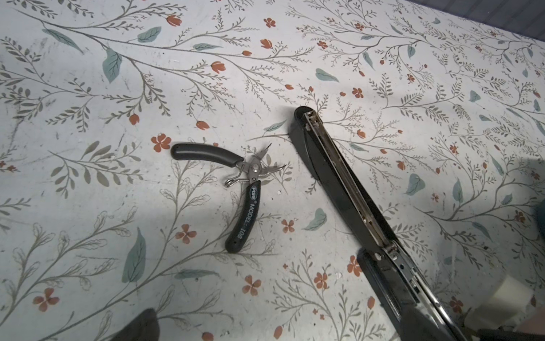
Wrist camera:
- How far does the camera sit from the white table at <42, 209>, in inches? Format: JSON
- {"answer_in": 6.8}
- Quick one: depth of the pliers at <250, 189>, in inches? Format: JSON
- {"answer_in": 8.1}
- What's the camera's distance to the spot at <6, 278>, in inches? Format: JSON
- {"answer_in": 6.0}
- What's the distance to the stapler at <338, 182> from the camera position, in inches? Format: JSON
- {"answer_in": 8.5}
- Does the spot at <432, 178> fall at a range of less than 20 inches from the camera? Format: JSON
- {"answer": true}
- Now determine: the spot at <309, 96> or the spot at <32, 175>, which is farther from the camera? Format: JSON
- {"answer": "spot at <309, 96>"}
